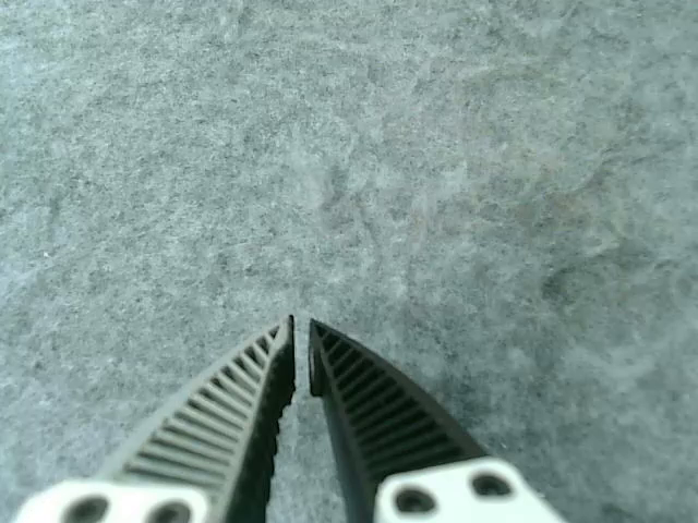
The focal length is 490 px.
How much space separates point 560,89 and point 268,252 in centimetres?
12.3

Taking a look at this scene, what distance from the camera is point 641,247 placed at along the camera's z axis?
161 mm

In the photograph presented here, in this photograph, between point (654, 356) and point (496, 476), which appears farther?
point (654, 356)

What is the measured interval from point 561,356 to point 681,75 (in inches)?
4.54

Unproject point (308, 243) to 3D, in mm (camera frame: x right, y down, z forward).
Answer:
(-15, -8, 179)

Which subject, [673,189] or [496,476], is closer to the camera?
[496,476]

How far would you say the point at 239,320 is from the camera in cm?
17.5

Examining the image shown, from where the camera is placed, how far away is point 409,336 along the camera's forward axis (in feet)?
0.54

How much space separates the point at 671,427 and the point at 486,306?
63 mm

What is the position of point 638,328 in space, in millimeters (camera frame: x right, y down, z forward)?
(90, 19, 154)

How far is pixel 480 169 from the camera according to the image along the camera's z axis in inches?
7.03

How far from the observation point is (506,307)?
0.531 feet

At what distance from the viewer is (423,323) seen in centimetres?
16.5

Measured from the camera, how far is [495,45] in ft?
0.63

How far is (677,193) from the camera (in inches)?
6.58

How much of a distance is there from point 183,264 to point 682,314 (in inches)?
6.62

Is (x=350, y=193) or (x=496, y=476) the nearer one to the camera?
(x=496, y=476)

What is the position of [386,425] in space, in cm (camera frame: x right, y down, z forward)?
(0.7, 3.1, 9.5)

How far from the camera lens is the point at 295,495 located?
158mm

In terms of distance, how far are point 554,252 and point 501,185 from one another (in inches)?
1.18

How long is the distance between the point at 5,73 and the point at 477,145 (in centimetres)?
20.4
